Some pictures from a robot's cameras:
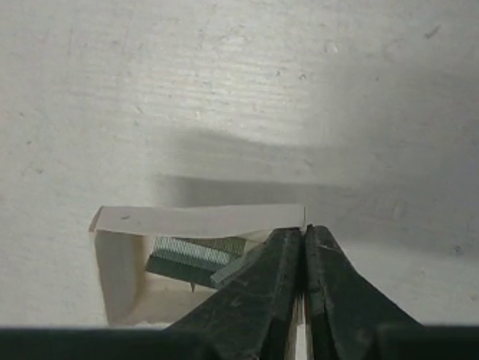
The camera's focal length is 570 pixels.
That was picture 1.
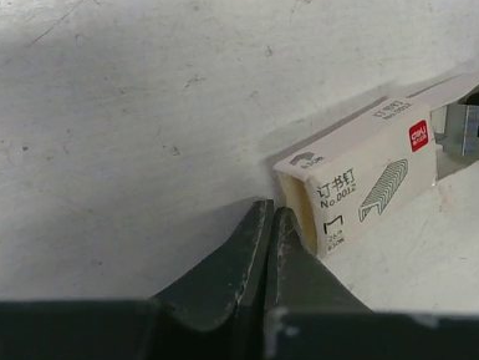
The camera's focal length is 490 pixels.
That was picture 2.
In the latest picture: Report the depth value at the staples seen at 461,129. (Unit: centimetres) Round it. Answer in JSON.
{"result_cm": 17}

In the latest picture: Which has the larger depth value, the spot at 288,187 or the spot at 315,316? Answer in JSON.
{"result": "spot at 288,187"}

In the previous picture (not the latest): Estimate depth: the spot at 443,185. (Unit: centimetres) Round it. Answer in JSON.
{"result_cm": 15}

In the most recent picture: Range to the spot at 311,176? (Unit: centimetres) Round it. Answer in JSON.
{"result_cm": 13}

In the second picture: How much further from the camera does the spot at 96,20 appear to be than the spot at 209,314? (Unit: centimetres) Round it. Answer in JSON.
{"result_cm": 5}

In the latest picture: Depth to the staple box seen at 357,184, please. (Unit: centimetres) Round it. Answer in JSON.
{"result_cm": 14}

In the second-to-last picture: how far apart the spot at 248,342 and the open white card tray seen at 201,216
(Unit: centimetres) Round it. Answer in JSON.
{"result_cm": 8}

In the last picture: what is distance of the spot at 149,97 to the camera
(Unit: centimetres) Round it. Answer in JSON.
{"result_cm": 13}

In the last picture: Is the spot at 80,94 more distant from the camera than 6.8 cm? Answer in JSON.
{"result": true}

